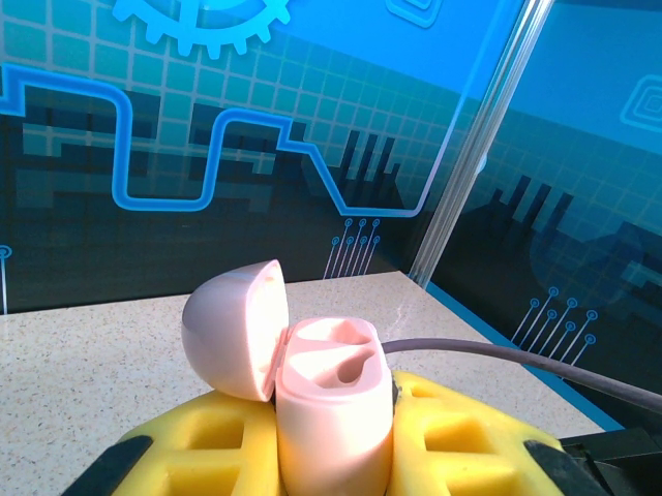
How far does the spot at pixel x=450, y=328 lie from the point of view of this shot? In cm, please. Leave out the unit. 78.0
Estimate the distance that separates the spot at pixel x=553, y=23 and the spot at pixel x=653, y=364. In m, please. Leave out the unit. 0.614
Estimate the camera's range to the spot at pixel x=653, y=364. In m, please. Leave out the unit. 0.633
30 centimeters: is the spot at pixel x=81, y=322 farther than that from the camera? Yes.
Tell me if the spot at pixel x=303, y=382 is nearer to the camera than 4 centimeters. No.
